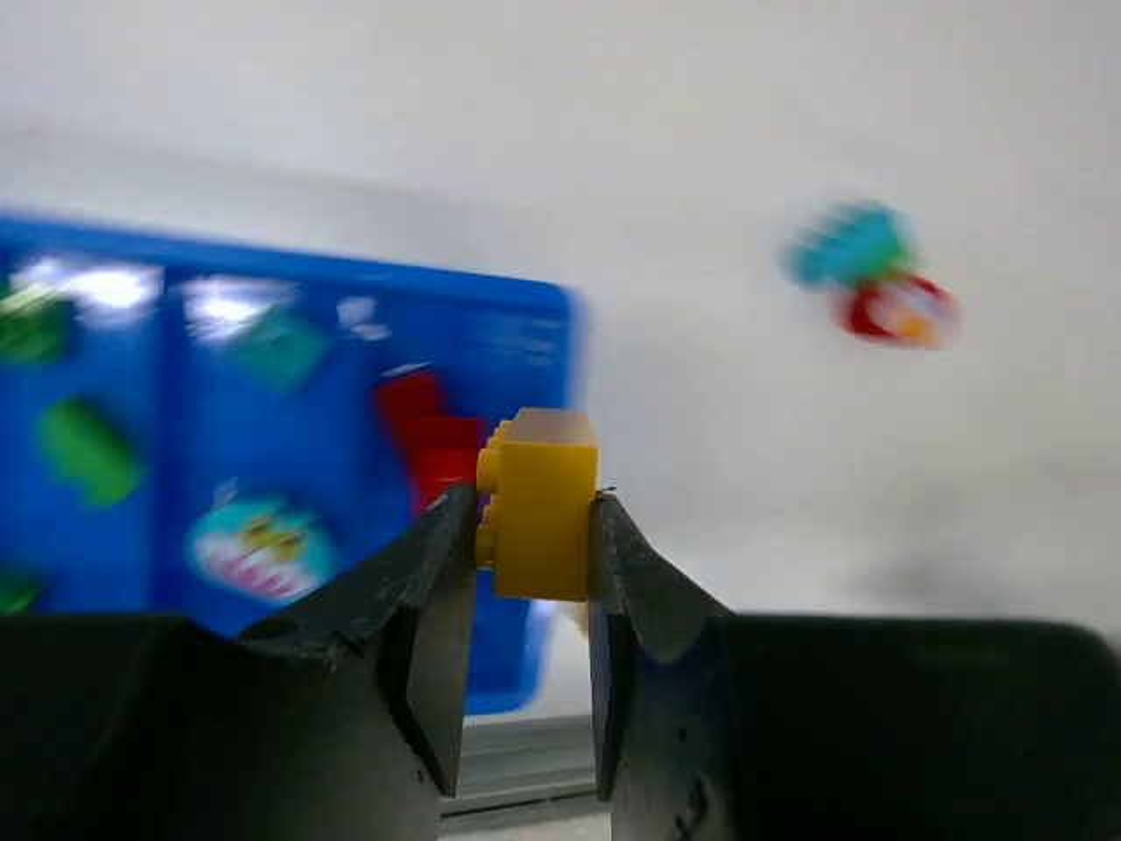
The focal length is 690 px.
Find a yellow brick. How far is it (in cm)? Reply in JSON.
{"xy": [538, 463], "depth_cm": 13.4}
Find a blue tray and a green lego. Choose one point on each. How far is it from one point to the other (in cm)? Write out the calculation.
Blue tray: pixel (162, 305), depth ≈ 31.8 cm
Green lego: pixel (88, 454), depth ≈ 29.1 cm
Gap across the image ≈ 7.0 cm
Depth gap = 31.8 − 29.1 = 2.7 cm
Straight-line distance = √(gap across the image² + depth gap²) = √(7.0² + 2.7²) = 7.5 cm
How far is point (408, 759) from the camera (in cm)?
7.9
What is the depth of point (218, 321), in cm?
32.7
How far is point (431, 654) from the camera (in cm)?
9.1
